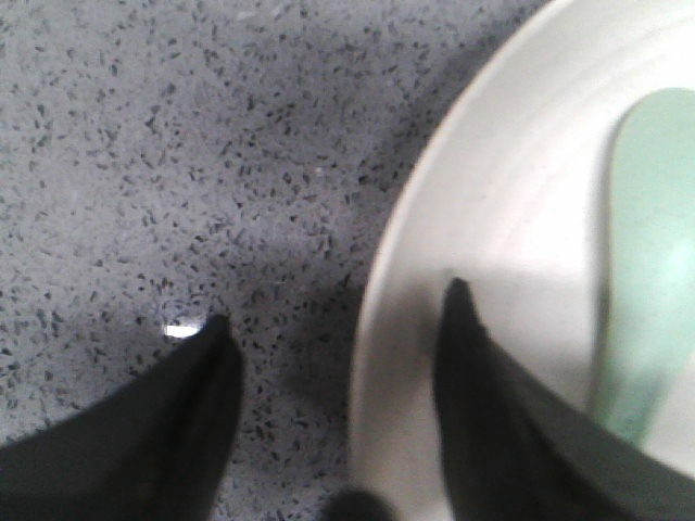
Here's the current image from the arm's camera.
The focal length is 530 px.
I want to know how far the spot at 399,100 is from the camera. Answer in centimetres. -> 13.8
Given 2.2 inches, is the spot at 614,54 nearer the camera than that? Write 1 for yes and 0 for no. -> 0
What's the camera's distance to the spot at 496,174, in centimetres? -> 12.8
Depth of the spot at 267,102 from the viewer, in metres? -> 0.138
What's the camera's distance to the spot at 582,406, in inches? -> 5.3
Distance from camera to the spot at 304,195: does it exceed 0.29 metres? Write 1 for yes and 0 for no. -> 0
